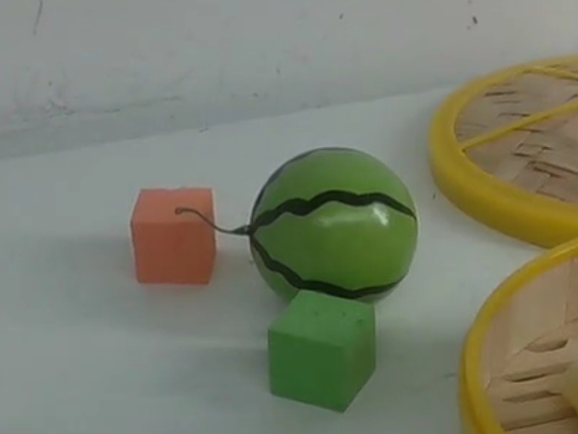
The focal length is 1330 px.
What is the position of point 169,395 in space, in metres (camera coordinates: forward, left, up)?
(0.564, 0.051, -0.076)

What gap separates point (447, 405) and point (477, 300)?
0.276ft

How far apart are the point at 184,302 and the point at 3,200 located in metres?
0.16

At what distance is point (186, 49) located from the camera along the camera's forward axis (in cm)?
79.8

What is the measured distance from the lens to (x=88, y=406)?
22.03 inches

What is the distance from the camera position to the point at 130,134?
0.81m

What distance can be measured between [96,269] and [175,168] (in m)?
0.12

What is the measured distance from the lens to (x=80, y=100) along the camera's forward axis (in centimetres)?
79.4

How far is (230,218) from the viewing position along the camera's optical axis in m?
0.71

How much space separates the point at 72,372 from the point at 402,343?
5.79 inches

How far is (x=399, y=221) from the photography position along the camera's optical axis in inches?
23.08

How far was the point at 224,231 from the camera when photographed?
0.67 metres

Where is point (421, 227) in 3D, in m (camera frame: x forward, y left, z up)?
(0.686, -0.068, -0.005)

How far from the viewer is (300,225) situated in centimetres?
57.6

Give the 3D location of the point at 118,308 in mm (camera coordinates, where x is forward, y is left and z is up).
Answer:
(628, 81, -43)

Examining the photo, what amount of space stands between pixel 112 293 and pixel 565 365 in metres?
0.23

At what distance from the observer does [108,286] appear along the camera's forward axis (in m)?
0.65
